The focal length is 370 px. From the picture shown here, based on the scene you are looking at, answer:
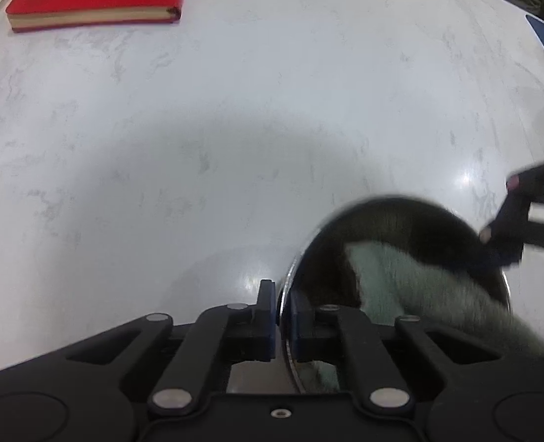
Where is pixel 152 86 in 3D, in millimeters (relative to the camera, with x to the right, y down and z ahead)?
(-89, -98, 251)

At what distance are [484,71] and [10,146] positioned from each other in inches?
17.78

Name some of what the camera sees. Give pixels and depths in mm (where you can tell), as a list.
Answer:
- worktop (224, 112): 252 mm
- bowl (397, 211)

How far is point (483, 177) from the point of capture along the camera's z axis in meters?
0.272

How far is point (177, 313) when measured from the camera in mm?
198

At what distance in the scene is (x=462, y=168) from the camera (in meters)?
0.271

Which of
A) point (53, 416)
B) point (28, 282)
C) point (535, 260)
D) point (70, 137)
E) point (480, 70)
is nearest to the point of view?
point (53, 416)

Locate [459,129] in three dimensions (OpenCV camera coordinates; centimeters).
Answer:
(16.4, -7.9, 28.7)

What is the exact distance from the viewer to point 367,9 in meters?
0.331

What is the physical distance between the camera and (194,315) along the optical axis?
0.654ft

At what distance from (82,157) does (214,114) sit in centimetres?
9.6

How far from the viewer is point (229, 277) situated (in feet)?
0.691

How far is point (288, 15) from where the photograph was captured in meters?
0.304

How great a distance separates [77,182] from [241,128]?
0.383 feet

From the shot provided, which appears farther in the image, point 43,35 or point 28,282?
point 43,35

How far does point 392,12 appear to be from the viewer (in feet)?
1.110

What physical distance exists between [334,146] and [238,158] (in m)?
0.069

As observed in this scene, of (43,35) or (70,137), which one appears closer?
(70,137)
